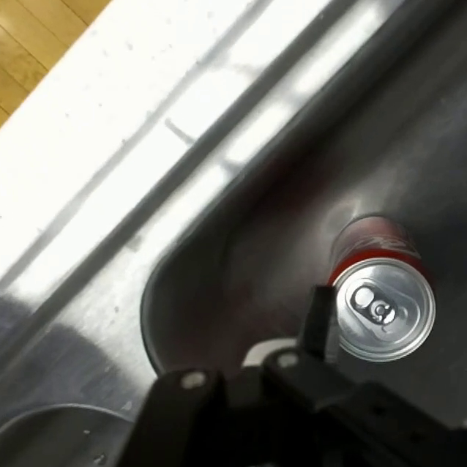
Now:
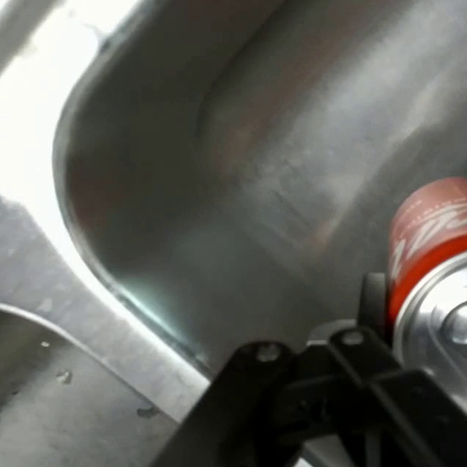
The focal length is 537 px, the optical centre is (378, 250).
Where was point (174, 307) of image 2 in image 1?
hidden
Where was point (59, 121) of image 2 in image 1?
[147, 284]
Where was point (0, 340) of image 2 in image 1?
[52, 430]
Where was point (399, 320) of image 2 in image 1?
moved
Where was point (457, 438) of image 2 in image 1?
on the gripper
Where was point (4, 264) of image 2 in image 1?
[100, 379]
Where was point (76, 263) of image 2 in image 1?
[151, 375]
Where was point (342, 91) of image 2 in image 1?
[328, 225]
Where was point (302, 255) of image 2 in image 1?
hidden
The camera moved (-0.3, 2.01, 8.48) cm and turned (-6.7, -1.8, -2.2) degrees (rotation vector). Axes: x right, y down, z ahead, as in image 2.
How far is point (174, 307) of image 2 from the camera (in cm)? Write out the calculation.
Match in image 1: hidden, so can't triangulate
Depth by eye ≈ 19.1 cm
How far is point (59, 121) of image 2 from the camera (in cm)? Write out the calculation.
Match in image 1: (147, 284)
Lens distortion: small
Corrected for the turn = (147, 284) rotated by (6.7, 1.8, 2.2) degrees = (167, 213)
Shift in x = 167 - 59 = 108 px
Pixels from centre = 167 - 378 = -211 px
Depth = (focal length · move right - pixels from centre · move ahead) / shift = (537 · (-0.3) - (-211) · 8.48) / 108 = (-161.1 - (-1789.28)) / 108 = 1628.18 / 108 = 15.1 cm
